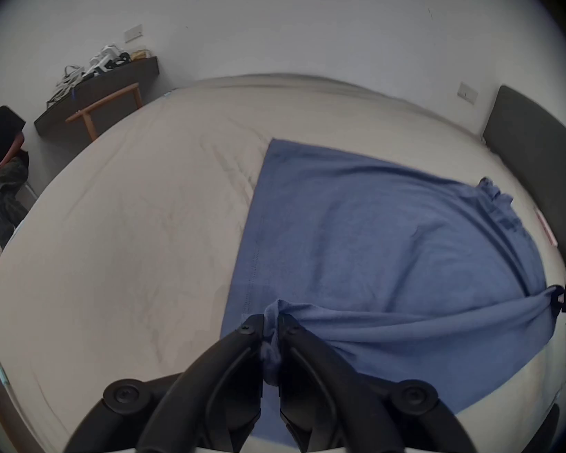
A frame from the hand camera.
Figure out whether pixel [247, 79] or pixel [188, 267] is nearer the camera. Reply in plain English.

Pixel [188, 267], it seems.

Given 100 mm, is pixel [358, 246] nearer the camera than that?

Nope.

Pixel [102, 192] and pixel [264, 109]: which one is nearer to the camera? Reply in plain English.

Pixel [102, 192] is in front.

Guess how far pixel [235, 279] is from the lens. Reply in plain English.

Close to 170 mm.

Please tell me the depth of pixel [268, 142] as seen from the camera. Reply in plain English.

Somewhere near 342 mm.

Find the real distance, not the image one, between pixel [188, 267] and pixel [264, 109]. Reply in plain English.

roughly 473 mm

